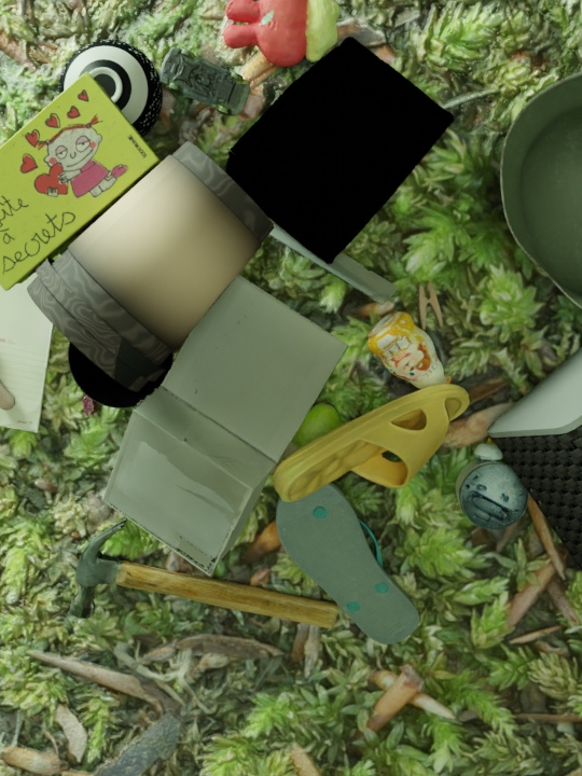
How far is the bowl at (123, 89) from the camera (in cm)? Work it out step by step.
Endpoints: (69, 59), (160, 110)
Real size ~ 12.0 cm
Apparent size = sqrt((160 - 69)**2 + (110 - 59)**2) = 104 px
Focal length ~ 990 px
Depth = focal length * real size / apparent size = 990 * 12.0 / 104 = 114.2 cm
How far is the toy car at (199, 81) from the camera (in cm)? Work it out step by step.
Endpoints: (162, 63), (247, 99)
Real size ~ 10.7 cm
Apparent size = sqrt((247 - 162)**2 + (99 - 63)**2) = 92 px
Depth = focal length * real size / apparent size = 990 * 10.7 / 92 = 115.1 cm
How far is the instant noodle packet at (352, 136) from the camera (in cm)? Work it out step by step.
Endpoints: (400, 73), (272, 221)
Real size ~ 22.1 cm
Apparent size = sqrt((400 - 272)**2 + (221 - 73)**2) = 196 px
Depth = focal length * real size / apparent size = 990 * 22.1 / 196 = 111.6 cm
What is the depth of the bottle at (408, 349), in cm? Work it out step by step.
Endpoints: (385, 316), (447, 383)
Real size ~ 10.9 cm
Apparent size = sqrt((447 - 385)**2 + (383 - 316)**2) = 91 px
Depth = focal length * real size / apparent size = 990 * 10.9 / 91 = 118.6 cm
